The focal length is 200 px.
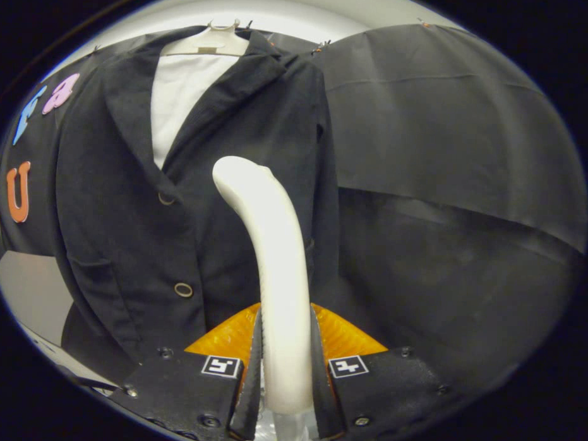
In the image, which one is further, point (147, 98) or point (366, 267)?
point (366, 267)

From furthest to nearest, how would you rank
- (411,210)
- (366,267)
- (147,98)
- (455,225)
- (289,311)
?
(366,267), (411,210), (455,225), (147,98), (289,311)

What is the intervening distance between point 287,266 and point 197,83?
228mm

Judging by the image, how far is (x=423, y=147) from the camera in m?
0.332

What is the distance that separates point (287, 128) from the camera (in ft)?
0.702

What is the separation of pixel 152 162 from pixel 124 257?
122 millimetres

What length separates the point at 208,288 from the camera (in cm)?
20.6

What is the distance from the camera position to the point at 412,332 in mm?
376

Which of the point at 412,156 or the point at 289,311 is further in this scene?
the point at 412,156

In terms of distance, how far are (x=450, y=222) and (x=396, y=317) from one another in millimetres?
308

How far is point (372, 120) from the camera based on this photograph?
42.0 centimetres

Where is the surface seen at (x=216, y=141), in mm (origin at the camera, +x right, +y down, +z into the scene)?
(-79, -93, 182)

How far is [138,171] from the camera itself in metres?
0.154

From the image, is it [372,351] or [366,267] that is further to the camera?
[366,267]

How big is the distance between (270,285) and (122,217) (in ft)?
0.585

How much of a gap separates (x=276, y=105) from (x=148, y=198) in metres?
0.184

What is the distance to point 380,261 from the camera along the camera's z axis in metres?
0.463

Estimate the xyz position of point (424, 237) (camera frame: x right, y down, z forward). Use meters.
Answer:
(0.277, 0.039, 0.367)

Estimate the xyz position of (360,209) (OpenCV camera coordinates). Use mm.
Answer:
(170, -32, 497)

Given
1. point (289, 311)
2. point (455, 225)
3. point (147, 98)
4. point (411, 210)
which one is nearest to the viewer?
point (289, 311)

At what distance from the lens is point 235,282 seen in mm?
219

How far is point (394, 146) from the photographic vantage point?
0.386 meters

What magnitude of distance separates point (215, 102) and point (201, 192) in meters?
0.108
